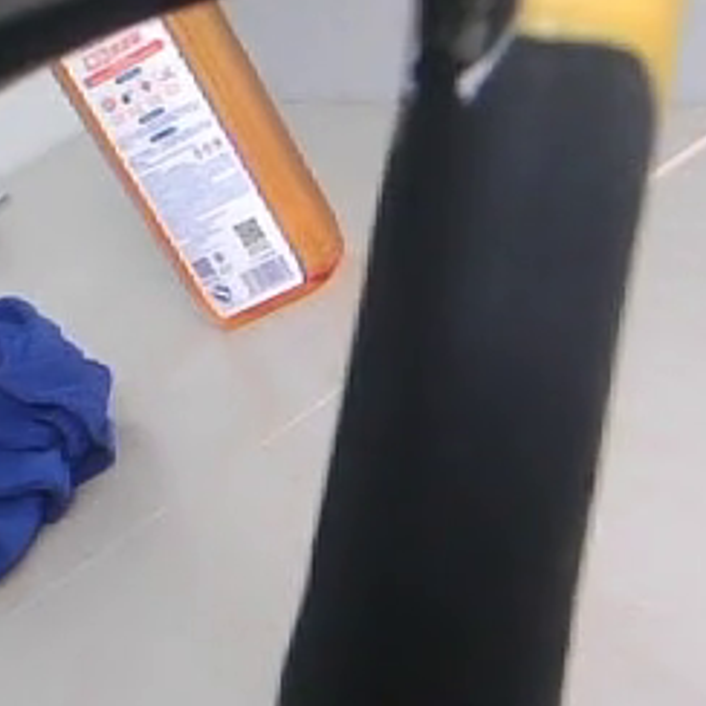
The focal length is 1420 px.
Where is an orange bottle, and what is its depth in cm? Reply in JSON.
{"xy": [186, 122], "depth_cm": 80.6}
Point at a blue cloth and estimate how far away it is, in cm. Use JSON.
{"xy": [1, 426], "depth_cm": 74.4}
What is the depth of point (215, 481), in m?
0.677
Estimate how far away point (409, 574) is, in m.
0.084
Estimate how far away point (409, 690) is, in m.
0.085
